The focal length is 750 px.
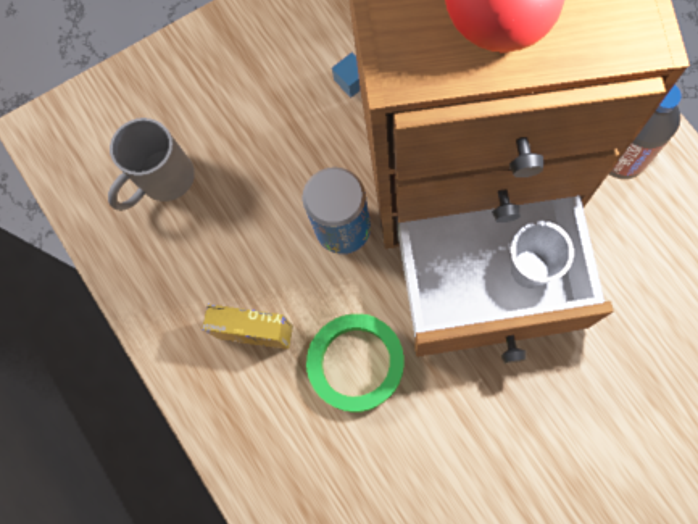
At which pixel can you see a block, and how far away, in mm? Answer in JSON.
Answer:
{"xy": [347, 74], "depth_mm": 919}

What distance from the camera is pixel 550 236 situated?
80.9cm

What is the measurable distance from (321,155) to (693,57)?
1451 millimetres

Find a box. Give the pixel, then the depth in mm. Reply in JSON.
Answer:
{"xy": [247, 326], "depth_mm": 811}

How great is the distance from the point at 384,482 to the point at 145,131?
0.48 m

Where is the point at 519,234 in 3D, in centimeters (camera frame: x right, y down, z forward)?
(18.2, -2.9, 78.9)

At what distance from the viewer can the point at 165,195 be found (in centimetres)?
91.3

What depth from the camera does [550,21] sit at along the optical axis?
48.2 centimetres

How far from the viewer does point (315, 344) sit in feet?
2.79

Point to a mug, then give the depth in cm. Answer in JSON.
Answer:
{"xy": [145, 153], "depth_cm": 93.2}

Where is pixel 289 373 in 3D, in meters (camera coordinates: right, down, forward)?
(-0.066, 0.125, 0.871)

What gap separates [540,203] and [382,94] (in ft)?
1.35

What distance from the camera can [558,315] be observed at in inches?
29.17

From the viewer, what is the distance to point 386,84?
1.737ft

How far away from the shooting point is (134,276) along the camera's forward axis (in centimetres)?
91.1

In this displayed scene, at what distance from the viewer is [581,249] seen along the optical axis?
0.79 metres

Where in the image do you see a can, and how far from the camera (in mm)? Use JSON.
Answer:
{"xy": [337, 210], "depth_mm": 784}

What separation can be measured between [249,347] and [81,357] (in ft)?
1.34
